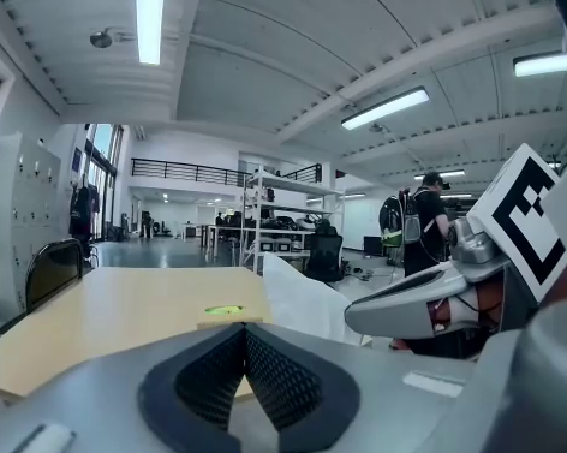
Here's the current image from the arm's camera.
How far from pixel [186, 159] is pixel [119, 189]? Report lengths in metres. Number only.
1.923

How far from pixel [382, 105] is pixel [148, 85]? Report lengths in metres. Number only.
2.755

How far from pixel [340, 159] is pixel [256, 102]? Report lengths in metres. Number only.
2.497

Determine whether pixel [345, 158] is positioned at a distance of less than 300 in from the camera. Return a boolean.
True

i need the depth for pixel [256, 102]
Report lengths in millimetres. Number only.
2274

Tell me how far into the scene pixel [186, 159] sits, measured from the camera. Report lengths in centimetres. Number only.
420.8

